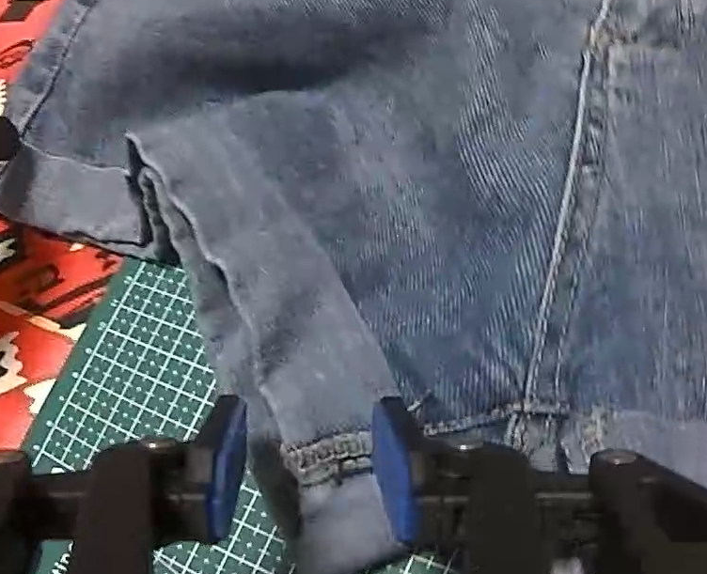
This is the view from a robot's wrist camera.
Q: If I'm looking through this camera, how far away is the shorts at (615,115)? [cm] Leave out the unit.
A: 21.0
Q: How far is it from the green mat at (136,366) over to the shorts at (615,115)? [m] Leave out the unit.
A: 0.176
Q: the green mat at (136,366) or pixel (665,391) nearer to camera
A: pixel (665,391)
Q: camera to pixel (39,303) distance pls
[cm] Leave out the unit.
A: 25.0
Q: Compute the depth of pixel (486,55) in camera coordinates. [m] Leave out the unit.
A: 0.227
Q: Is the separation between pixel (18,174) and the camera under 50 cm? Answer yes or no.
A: Yes.
